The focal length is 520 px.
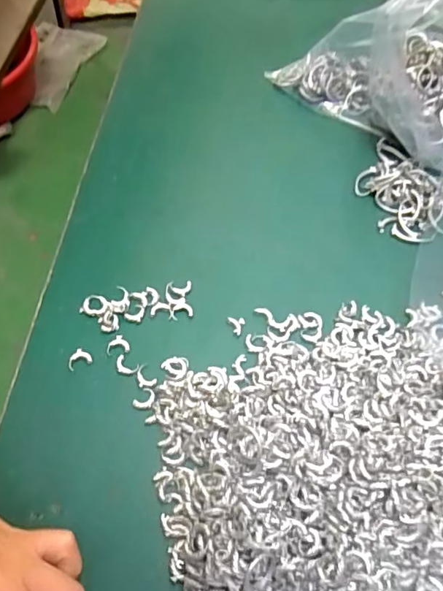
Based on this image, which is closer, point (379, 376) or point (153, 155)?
point (379, 376)

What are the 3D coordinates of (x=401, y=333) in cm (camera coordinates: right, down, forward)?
(11.3, 2.6, 35.6)

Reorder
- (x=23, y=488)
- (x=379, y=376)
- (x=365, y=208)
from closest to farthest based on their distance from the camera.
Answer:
(x=23, y=488), (x=379, y=376), (x=365, y=208)

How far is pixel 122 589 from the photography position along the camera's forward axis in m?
0.256

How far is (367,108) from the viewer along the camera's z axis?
18.38 inches

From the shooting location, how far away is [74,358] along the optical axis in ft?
1.062

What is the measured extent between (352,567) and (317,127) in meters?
0.344

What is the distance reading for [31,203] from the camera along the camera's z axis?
134.8cm

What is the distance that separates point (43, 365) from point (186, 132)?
244 mm

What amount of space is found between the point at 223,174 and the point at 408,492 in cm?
27.1

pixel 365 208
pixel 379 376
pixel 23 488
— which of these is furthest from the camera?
pixel 365 208

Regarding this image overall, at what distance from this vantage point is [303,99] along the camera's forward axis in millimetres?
482

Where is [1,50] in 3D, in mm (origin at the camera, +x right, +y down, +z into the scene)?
(-592, -647, 1347)

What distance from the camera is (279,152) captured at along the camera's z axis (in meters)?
0.450

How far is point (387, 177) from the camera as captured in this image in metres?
0.426

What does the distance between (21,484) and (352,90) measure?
16.01 inches

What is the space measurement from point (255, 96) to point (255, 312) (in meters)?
0.227

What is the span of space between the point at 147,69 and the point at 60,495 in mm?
388

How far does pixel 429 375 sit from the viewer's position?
0.334 m

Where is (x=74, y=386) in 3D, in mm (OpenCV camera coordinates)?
(-95, 59, 315)

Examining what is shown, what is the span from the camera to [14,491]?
275 millimetres

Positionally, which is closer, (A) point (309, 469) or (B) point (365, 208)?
(A) point (309, 469)
